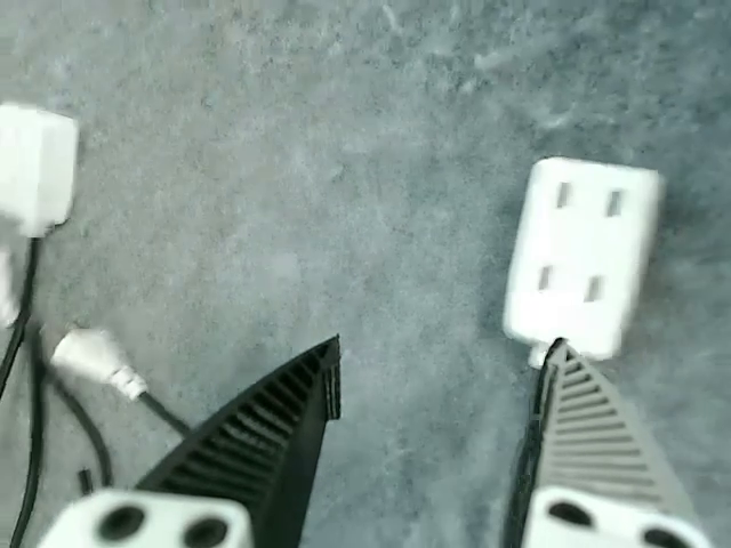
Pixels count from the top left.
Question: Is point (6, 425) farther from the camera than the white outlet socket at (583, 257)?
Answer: Yes.

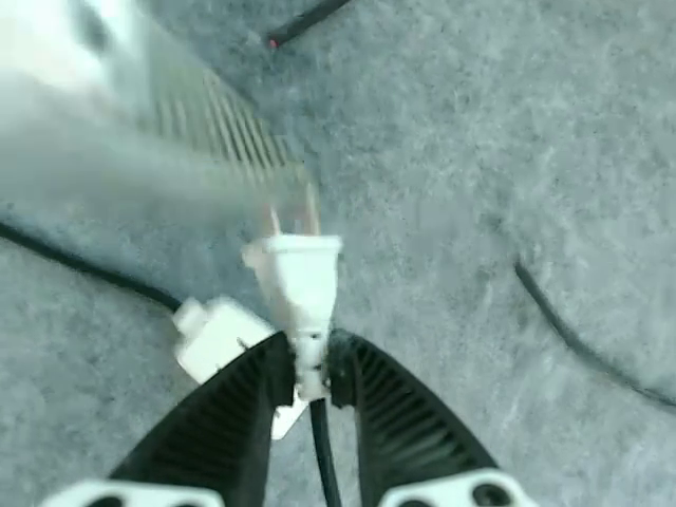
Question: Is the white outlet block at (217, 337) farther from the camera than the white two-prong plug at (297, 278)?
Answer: Yes.

